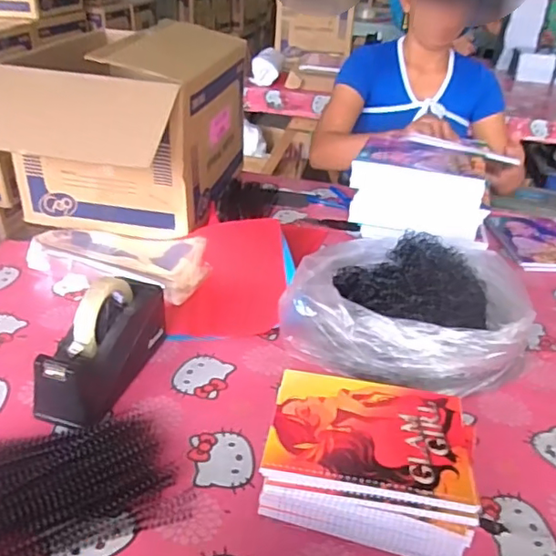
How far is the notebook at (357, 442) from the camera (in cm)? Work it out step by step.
Opposite edges: (265, 440), (474, 475)
Actual size ≈ 21.5 cm
Apparent size = √((474 - 265)² + (475 - 440)²) = 212 px
Focal length ≈ 570 px
Depth = focal length × actual size / apparent size = 570 × 21.5 / 212 = 57.8 cm
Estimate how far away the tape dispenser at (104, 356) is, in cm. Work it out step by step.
Opposite edges: (150, 284), (45, 421)
Actual size ≈ 21.3 cm
Apparent size = √((150 - 45)² + (421 - 284)²) = 173 px
Depth = focal length × actual size / apparent size = 570 × 21.3 / 173 = 70.2 cm
